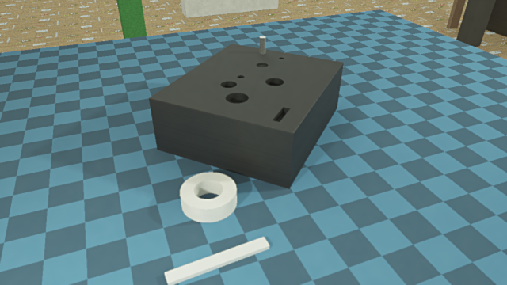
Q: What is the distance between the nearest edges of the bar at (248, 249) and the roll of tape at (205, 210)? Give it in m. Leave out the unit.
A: 0.044
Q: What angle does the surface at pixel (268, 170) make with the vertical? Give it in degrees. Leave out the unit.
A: 0
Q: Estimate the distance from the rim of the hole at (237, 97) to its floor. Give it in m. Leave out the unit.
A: 0.009
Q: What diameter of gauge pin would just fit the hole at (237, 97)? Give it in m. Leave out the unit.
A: 0.028
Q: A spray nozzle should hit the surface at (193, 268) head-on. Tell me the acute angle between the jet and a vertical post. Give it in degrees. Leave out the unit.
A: 1
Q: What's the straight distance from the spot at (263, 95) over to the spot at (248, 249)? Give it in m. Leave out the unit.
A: 0.196
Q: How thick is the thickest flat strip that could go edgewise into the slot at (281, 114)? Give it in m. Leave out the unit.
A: 0.009
